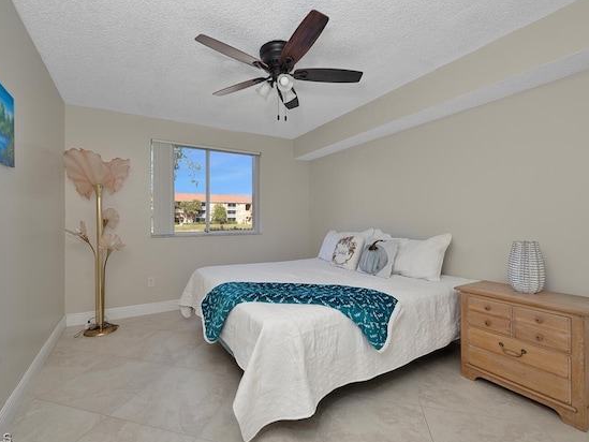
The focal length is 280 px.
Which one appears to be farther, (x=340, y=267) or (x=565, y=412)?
(x=340, y=267)

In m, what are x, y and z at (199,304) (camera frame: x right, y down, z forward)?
(-0.93, 0.81, 2.65)

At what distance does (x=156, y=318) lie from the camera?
10.8ft

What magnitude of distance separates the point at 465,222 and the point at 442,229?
0.73 feet

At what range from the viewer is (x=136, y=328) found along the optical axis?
2970 mm

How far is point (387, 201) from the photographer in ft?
11.4

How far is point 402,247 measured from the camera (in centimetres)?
288

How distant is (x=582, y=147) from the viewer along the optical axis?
2059 millimetres

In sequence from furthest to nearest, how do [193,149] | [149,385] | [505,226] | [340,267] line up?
1. [193,149]
2. [340,267]
3. [505,226]
4. [149,385]

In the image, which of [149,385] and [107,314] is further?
[107,314]

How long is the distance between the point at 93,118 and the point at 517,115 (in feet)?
13.9

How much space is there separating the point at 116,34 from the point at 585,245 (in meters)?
3.60

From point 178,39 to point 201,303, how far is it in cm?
211

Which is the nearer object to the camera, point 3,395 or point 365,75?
point 3,395

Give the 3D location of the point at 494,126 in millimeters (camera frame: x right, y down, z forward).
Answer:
(1723, -823, 2524)

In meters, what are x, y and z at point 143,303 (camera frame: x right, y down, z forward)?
(-1.91, 1.03, 3.40)

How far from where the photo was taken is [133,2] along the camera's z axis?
1.65m

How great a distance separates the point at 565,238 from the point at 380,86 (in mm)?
1954

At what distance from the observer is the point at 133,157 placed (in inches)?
132

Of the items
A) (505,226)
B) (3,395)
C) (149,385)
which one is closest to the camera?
(3,395)

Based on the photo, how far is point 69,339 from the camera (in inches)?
104

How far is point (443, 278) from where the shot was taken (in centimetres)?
268

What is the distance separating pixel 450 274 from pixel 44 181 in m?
3.81
